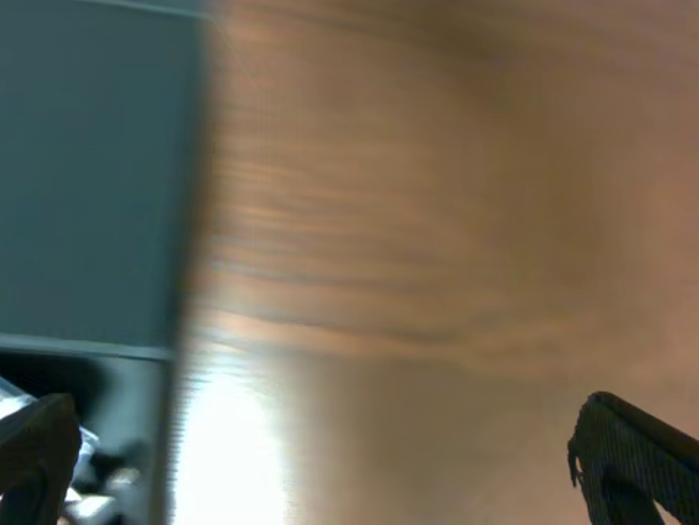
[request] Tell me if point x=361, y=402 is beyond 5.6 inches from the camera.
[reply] yes
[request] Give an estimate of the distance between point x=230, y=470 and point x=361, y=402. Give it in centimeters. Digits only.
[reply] 9.4
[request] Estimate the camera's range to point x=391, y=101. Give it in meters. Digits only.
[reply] 0.279
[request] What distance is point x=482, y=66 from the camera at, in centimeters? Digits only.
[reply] 28.6
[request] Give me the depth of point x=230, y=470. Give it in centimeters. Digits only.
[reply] 29.8
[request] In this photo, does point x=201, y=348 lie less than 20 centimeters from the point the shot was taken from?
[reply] no
